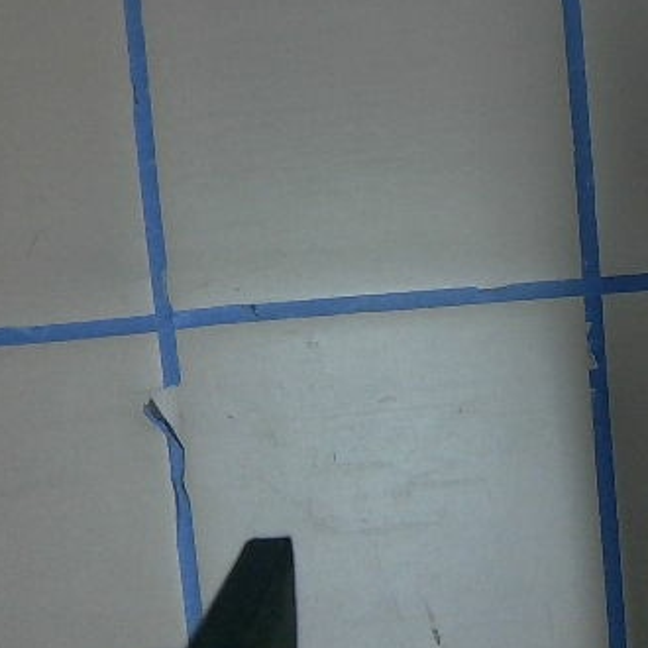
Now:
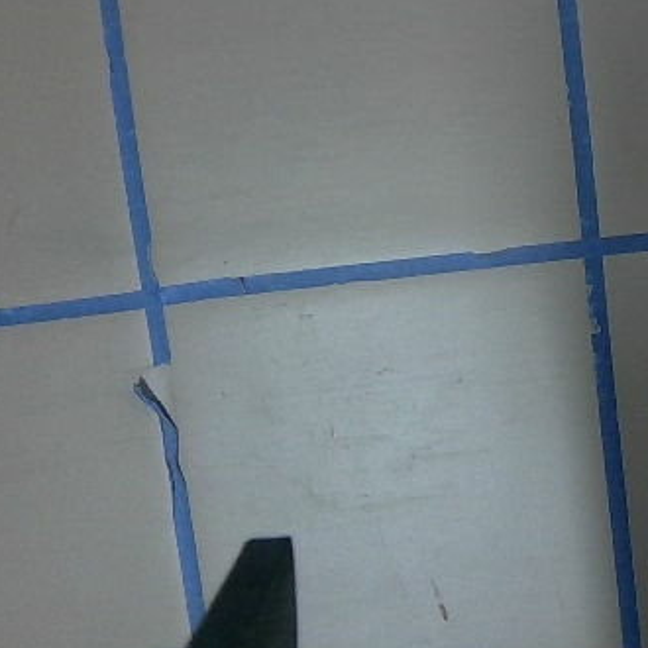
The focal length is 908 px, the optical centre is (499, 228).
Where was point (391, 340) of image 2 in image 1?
[395, 370]
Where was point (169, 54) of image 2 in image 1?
[191, 87]
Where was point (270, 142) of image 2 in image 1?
[284, 175]
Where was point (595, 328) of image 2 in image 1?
[593, 364]
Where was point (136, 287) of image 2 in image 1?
[150, 311]
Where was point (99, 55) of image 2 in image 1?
[123, 87]
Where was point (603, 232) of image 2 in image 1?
[604, 272]
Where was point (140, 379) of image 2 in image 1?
[150, 400]
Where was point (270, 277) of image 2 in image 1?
[279, 305]
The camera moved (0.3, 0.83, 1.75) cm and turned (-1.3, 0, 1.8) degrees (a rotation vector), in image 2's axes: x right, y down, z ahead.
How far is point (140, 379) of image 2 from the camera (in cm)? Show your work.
Match in image 1: (150, 400)
Lens distortion: small
With the camera's turn undone = (150, 400) rotated by (1.3, 0, -1.8) degrees = (157, 390)
Disparity in x = 157 - 140 = 17 px
Pixels from centre = 157 - 499 = -342 px
Depth = (focal length * move right - pixels from centre * move ahead) / disparity = (908 * 0.3 - (-342) * 1.75) / 17 = (272.4 - (-598.5)) / 17 = 870.9 / 17 = 51.2 cm
